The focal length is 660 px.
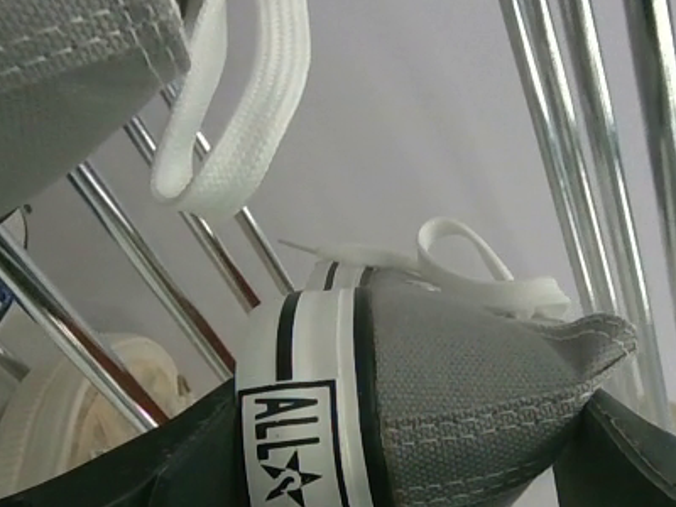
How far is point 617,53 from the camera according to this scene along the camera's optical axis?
0.370 m

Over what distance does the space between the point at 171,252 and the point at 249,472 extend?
0.339 m

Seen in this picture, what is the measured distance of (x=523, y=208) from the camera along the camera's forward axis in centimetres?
41.8

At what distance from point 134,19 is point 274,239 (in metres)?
0.344

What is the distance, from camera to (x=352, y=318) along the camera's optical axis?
0.128 m

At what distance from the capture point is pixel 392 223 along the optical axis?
42.7 cm

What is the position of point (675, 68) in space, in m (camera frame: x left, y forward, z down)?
(-0.076, 0.144, -0.042)

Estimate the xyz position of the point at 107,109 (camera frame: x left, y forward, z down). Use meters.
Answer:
(0.034, 0.102, -0.021)

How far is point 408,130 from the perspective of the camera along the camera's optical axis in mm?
406

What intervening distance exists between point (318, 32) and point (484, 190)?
0.137 meters

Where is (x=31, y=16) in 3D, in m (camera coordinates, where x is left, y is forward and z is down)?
(0.037, 0.087, -0.029)

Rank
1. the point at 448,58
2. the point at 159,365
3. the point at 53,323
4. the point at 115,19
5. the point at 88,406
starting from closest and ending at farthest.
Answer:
1. the point at 115,19
2. the point at 53,323
3. the point at 88,406
4. the point at 448,58
5. the point at 159,365

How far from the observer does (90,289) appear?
452 millimetres

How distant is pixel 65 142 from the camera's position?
0.105m

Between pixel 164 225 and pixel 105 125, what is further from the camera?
pixel 164 225

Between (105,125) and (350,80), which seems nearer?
(105,125)

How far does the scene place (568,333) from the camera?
13.0cm

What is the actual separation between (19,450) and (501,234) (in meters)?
0.301

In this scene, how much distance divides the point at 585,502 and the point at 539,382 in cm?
2.2

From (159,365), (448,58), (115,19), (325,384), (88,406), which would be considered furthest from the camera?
(159,365)

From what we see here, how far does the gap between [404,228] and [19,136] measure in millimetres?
340

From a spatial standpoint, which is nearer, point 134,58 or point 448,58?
point 134,58

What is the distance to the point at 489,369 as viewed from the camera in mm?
118
